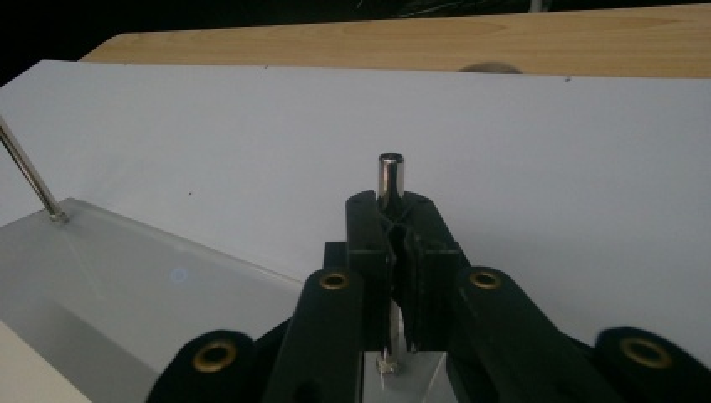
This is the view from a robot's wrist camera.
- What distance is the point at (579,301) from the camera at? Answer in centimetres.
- 11.5 centimetres.
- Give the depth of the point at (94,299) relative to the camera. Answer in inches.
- 6.8 inches.
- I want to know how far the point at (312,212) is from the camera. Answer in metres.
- 0.169 metres.
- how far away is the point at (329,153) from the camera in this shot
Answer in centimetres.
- 19.2 centimetres.
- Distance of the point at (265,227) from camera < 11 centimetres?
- Nope.
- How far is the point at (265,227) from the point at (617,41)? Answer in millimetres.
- 226 millimetres.
